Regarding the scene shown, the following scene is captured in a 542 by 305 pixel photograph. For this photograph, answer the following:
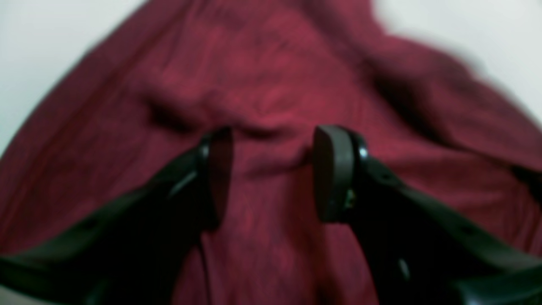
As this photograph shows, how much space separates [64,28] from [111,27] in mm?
23

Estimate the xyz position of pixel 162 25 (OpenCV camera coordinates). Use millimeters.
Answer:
(-67, -77, 137)

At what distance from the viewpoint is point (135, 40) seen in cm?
13.1

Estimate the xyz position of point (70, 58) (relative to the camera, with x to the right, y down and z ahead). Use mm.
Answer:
(-108, -51, 120)

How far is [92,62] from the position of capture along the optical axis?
0.402 ft

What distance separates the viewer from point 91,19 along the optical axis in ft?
0.416

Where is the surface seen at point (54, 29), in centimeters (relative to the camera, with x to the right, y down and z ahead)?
(-11.9, -6.7, 12.1)

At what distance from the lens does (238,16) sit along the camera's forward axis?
0.148m

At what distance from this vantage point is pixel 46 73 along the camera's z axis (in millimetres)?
116

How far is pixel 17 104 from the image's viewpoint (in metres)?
0.109

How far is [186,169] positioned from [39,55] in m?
0.115

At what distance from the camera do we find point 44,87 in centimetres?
11.4

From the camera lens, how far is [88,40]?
0.407 ft

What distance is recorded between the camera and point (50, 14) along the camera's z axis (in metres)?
0.123
